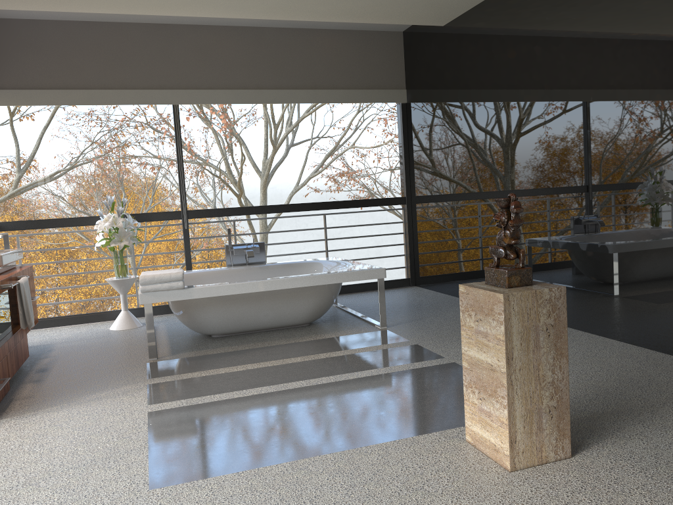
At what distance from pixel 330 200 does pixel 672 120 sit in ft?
17.6

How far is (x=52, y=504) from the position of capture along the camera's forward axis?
7.32 ft

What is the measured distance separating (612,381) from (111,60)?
528 cm

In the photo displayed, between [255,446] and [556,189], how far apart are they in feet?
10.1

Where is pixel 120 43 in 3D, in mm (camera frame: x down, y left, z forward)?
(-2043, 2168, 5851)

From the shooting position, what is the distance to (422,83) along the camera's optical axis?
645 centimetres

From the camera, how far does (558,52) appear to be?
171 inches

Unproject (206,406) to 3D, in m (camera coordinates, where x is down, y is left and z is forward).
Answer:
(0.88, 0.72, 3.22)

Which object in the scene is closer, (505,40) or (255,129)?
(505,40)

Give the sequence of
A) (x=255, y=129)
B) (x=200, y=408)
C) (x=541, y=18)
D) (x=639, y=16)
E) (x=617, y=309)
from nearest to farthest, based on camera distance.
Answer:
1. (x=200, y=408)
2. (x=639, y=16)
3. (x=617, y=309)
4. (x=541, y=18)
5. (x=255, y=129)

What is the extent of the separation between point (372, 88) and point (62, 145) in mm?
4130

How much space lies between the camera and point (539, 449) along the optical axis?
7.51ft

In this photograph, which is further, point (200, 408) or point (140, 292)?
point (140, 292)

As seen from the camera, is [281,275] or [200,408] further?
[281,275]

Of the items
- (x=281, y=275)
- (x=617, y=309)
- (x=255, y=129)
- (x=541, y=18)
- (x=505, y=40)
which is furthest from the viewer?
(x=255, y=129)

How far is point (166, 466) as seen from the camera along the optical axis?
2.50 m

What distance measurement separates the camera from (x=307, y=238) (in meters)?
8.29

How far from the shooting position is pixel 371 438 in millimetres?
2650

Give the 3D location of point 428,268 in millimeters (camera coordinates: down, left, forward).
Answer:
(252, -1052, 6686)

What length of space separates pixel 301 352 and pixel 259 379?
0.65 meters

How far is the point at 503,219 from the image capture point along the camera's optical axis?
2.37m

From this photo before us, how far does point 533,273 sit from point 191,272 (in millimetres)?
3079

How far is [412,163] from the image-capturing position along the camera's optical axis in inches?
270
